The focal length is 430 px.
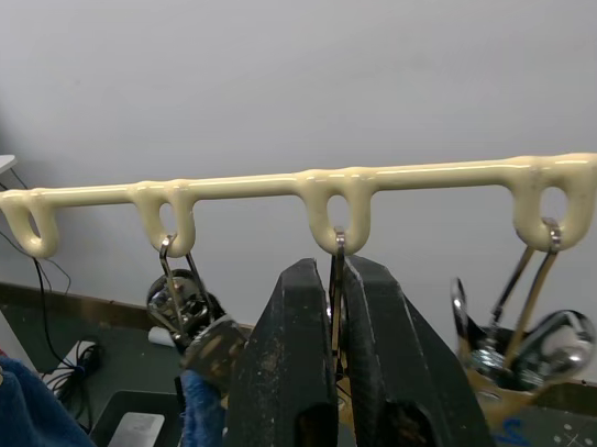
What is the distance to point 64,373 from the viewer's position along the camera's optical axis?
3.473 feet

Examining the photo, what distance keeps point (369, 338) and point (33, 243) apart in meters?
0.113

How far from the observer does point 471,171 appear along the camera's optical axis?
99mm

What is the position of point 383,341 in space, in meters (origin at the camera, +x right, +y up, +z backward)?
(0.013, -0.019, -0.068)

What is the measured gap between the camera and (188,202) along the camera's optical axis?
0.119 meters

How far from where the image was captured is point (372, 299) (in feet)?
0.257

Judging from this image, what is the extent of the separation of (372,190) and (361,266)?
0.019 meters

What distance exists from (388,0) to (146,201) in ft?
2.112

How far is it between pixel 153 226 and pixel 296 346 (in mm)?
72

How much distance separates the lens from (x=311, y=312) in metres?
0.075

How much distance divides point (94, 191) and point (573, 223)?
0.420ft

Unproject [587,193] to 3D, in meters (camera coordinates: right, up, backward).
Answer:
(0.067, 0.007, -0.099)

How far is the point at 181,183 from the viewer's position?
0.118m

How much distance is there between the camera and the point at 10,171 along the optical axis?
1.081 m

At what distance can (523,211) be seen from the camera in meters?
0.103

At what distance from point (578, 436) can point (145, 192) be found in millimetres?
1065

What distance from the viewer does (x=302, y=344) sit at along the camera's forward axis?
67 millimetres

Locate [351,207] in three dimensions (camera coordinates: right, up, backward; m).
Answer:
(0.013, 0.004, -0.104)
